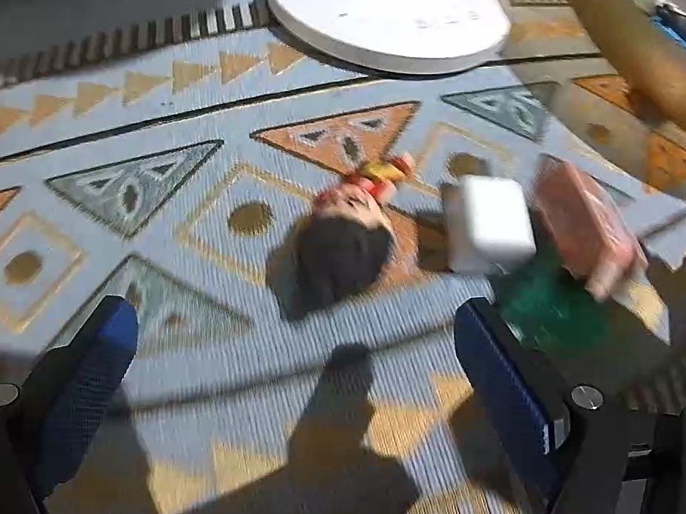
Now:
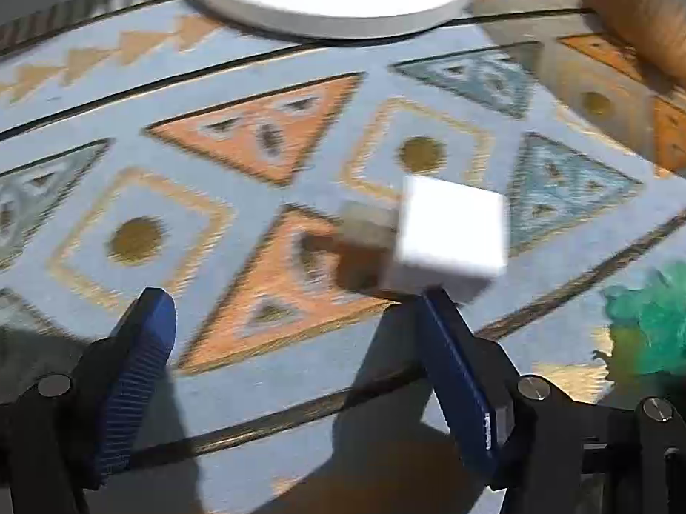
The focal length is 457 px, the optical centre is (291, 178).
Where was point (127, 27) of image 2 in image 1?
[225, 48]
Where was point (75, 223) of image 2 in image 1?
[197, 204]
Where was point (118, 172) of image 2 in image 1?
[230, 166]
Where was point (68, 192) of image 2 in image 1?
[187, 180]
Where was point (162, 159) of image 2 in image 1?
[266, 158]
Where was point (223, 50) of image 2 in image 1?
[308, 75]
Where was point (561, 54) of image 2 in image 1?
[574, 92]
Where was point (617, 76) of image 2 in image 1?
[619, 112]
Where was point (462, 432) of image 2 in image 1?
on the gripper
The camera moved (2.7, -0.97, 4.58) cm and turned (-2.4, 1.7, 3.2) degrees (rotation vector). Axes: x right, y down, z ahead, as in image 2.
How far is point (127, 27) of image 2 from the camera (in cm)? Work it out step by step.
Match in image 1: (225, 48)
Lens distortion: too large to triangulate
Estimated depth ~ 19.3 cm
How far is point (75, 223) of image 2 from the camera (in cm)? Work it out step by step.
Match in image 1: (197, 204)
Lens distortion: too large to triangulate
Estimated depth ~ 13.7 cm
